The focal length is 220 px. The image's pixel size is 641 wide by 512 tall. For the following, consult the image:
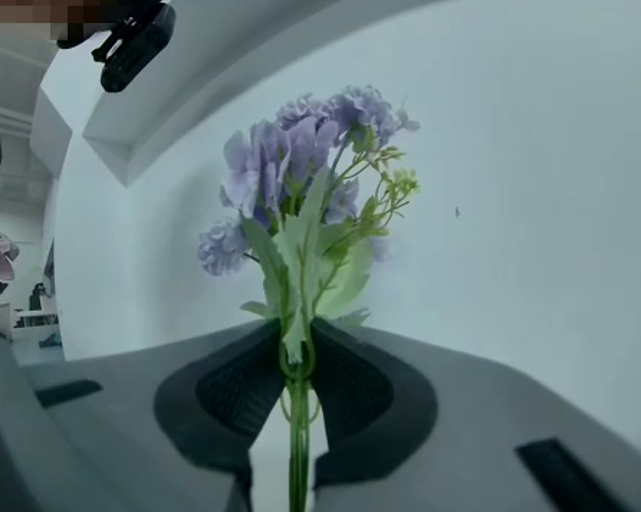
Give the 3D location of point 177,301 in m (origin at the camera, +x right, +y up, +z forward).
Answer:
(-0.321, -0.114, 0.441)

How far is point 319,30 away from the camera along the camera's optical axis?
26.2 cm

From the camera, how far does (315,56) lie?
271mm

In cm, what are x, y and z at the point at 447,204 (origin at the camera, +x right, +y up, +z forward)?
(14.4, 5.3, 22.3)

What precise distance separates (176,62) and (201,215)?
13.29 inches

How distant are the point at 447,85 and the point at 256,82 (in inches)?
13.16

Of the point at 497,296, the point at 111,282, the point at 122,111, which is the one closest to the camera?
the point at 497,296

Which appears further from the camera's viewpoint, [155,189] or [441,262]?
[155,189]

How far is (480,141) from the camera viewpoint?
0.655 ft

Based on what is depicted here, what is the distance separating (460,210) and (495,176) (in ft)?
0.188

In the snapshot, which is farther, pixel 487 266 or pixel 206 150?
pixel 206 150

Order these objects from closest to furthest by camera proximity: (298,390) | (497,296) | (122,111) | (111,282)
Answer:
(298,390), (497,296), (122,111), (111,282)

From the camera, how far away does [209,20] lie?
0.217 metres

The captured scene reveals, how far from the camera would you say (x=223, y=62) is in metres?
0.322

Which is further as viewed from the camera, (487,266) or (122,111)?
(122,111)

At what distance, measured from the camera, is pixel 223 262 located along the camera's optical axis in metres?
0.148

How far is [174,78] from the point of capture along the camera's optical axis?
0.317 metres

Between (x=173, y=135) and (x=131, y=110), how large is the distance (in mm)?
135

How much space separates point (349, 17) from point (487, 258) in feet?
1.399

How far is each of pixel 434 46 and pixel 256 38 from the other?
336mm

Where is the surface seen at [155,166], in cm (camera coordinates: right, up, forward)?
(-45.7, 23.4, 46.9)

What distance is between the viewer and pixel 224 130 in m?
0.358

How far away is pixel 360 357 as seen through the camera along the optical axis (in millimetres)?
77
